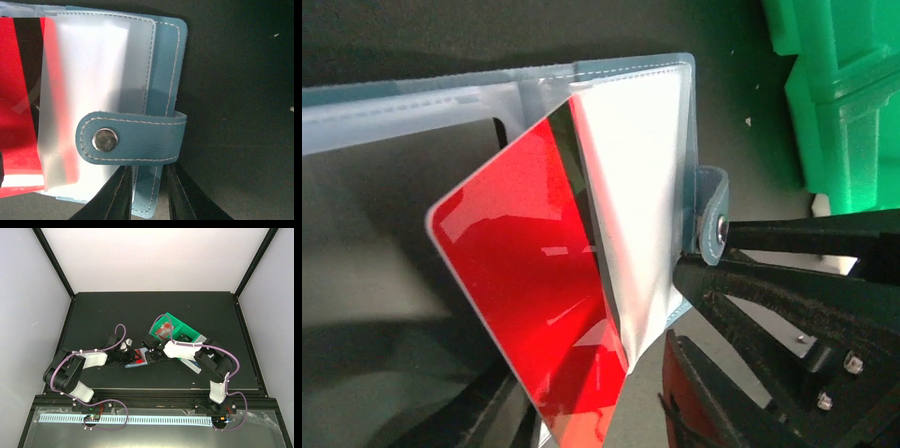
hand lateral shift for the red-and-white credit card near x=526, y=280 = left 1.6 cm
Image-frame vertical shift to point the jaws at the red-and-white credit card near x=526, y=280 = up
